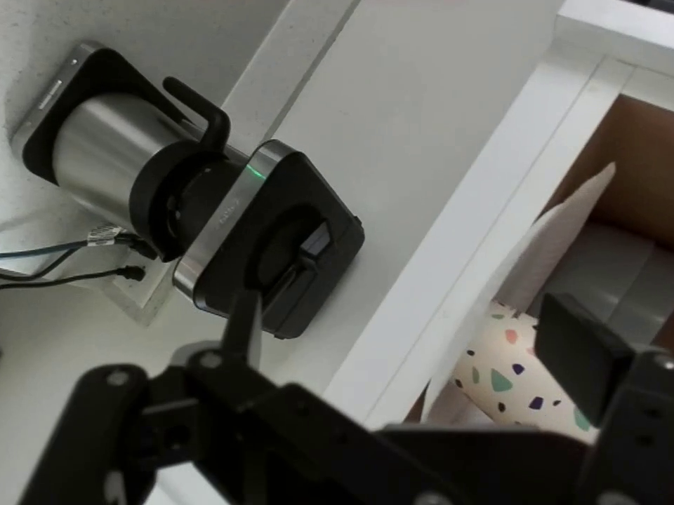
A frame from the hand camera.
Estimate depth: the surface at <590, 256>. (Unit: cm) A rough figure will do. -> around 46 cm
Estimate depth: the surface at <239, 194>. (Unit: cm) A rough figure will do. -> around 45 cm
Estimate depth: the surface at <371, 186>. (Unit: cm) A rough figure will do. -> around 74 cm
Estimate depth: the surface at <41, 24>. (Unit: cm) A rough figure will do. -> around 54 cm
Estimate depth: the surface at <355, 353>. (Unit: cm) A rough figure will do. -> around 32 cm
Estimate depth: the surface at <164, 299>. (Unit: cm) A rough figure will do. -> around 80 cm
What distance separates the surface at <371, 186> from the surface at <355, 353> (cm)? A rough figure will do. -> around 45 cm
